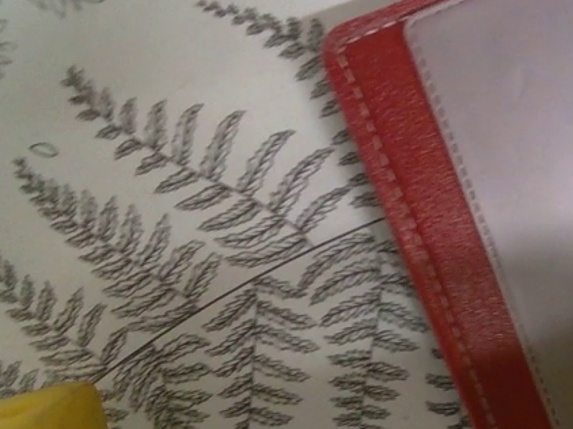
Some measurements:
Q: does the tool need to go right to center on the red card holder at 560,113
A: yes
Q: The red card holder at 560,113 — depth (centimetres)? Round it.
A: 10
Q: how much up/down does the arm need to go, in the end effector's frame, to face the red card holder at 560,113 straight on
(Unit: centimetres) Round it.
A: 5 up
